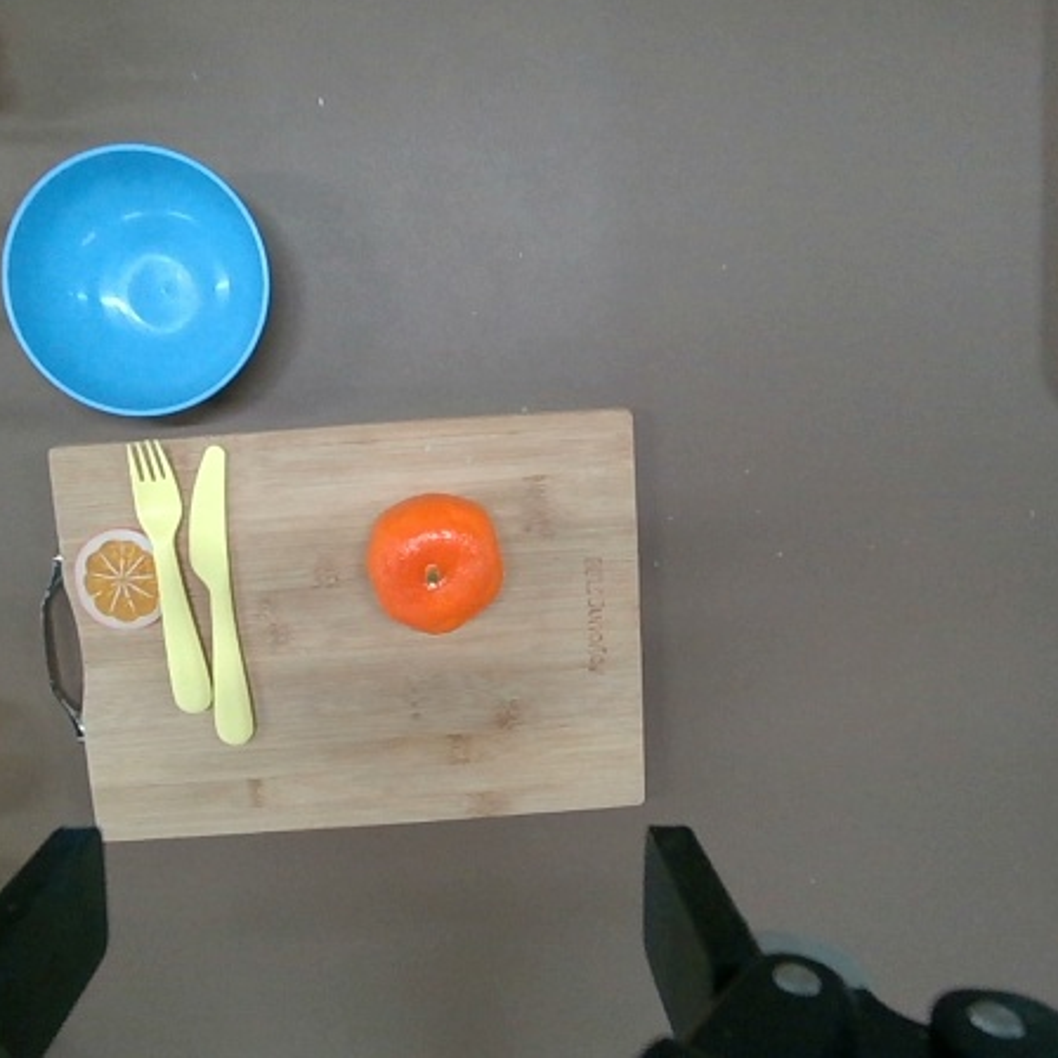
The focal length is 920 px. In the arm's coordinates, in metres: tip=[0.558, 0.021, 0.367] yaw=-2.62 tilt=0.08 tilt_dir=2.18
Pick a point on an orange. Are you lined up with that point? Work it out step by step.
Orange: pixel (435, 551)
Where the gripper would land: (410, 518)
Error right in the picture ~ 0.012 m
Error up in the picture ~ -0.015 m
Picture right, in the arm's axes = (cos(yaw), sin(yaw)) = (cos(-2.62), sin(-2.62)) = (-0.867, -0.498)
Picture up, in the arm's axes = (-sin(yaw), cos(yaw)) = (0.498, -0.867)
Move = error right * picture right + error up * picture up = 0.012 * (-0.867, -0.498) + (-0.015) * (0.498, -0.867) = (-0.018, 0.007) m
Target = tip + move = (0.558, 0.021) + (-0.018, 0.007) = (0.540, 0.028) m
Length of the move = sqrt((-0.018)**2 + 0.007**2) = 0.019 m
Lined up (within 0.02 m)? 0.019 < 0.02, so yes
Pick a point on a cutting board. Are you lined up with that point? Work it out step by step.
Cutting board: pixel (508, 714)
Where the gripper would land: (410, 518)
Error right in the picture ~ 0.053 m
Error up in the picture ~ -0.126 m
Picture right, in the arm's axes = (cos(yaw), sin(yaw)) = (cos(-2.62), sin(-2.62)) = (-0.867, -0.498)
Picture up, in the arm's axes = (-sin(yaw), cos(yaw)) = (0.498, -0.867)
Move = error right * picture right + error up * picture up = 0.053 * (-0.867, -0.498) + (-0.126) * (0.498, -0.867) = (-0.109, 0.083) m
Target = tip + move = (0.558, 0.021) + (-0.109, 0.083) = (0.449, 0.104) m
Length of the move = sqrt((-0.109)**2 + 0.083**2) = 0.137 m
Lined up (within 0.02 m)? 0.137 >= 0.02, so no
